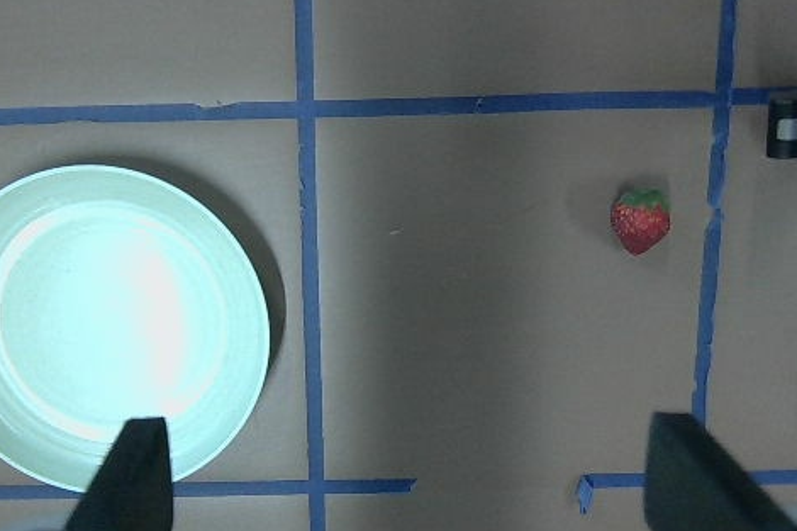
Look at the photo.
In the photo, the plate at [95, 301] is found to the left of the gripper.
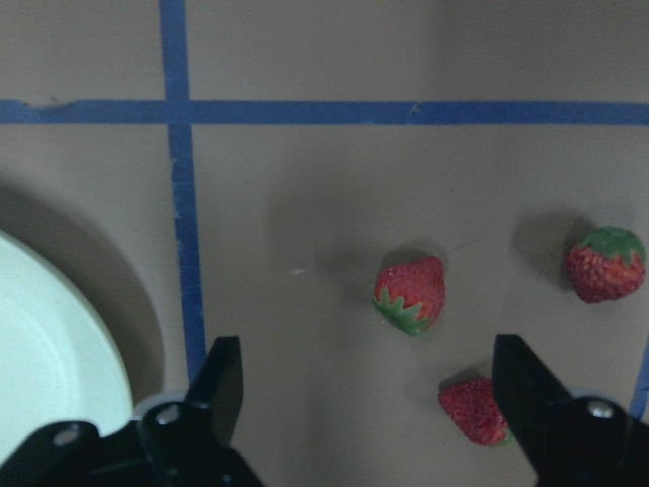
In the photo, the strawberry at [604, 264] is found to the right of the gripper.
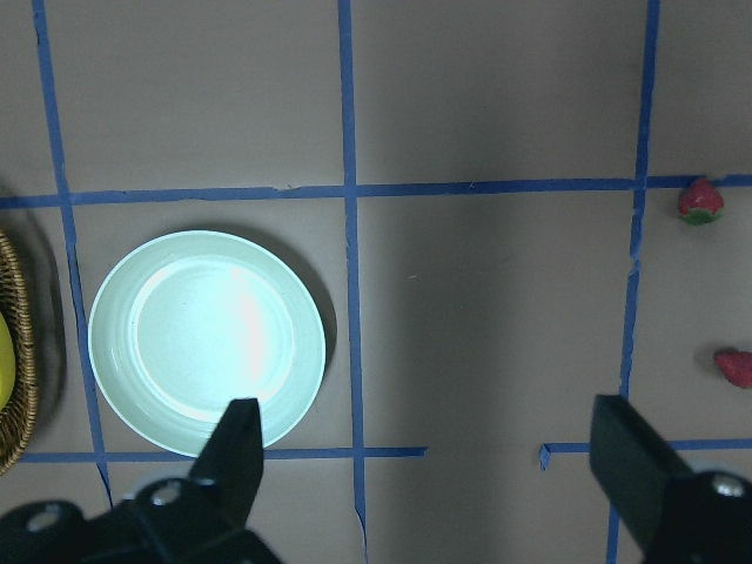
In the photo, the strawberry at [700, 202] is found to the right of the gripper.
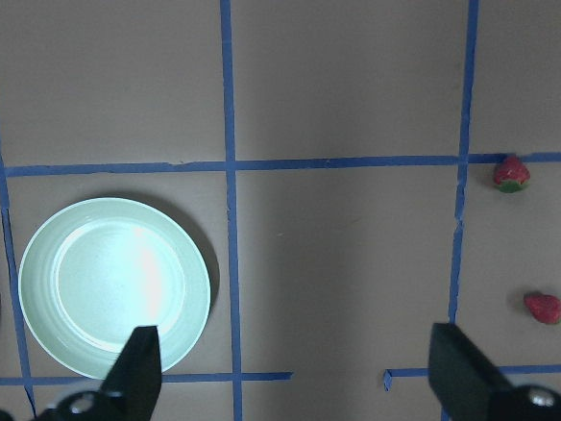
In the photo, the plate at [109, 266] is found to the left of the gripper.
